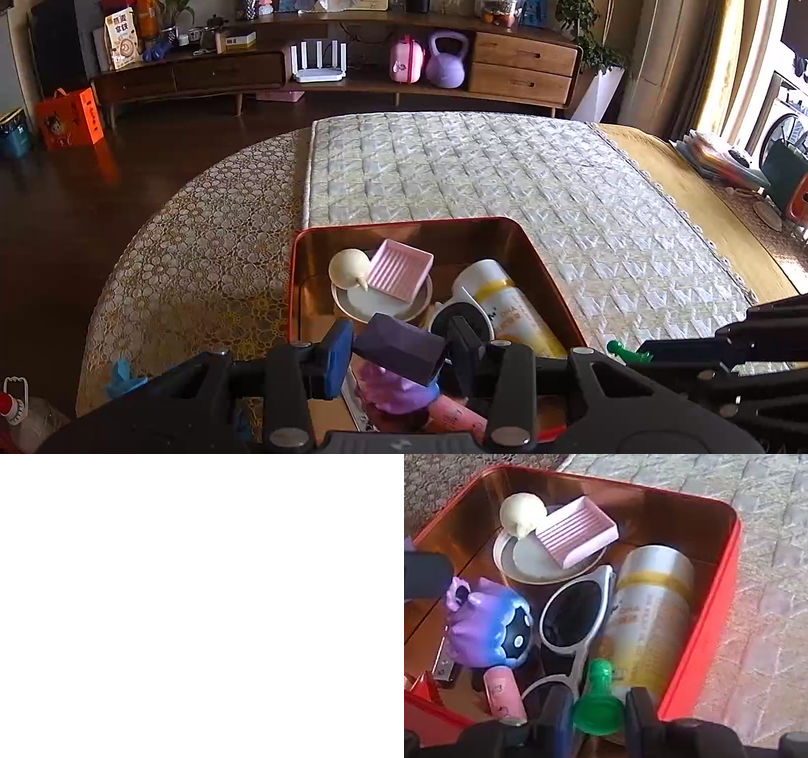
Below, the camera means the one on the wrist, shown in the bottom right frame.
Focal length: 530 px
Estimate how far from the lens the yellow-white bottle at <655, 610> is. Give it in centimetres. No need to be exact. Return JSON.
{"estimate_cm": 27}
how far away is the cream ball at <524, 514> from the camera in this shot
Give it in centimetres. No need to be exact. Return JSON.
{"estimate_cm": 34}
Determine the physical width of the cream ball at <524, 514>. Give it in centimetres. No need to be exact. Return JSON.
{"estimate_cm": 3}
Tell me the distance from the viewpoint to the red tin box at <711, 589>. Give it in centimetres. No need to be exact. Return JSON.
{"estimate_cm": 26}
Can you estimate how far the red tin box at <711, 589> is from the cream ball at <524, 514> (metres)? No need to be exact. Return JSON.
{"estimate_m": 0.14}
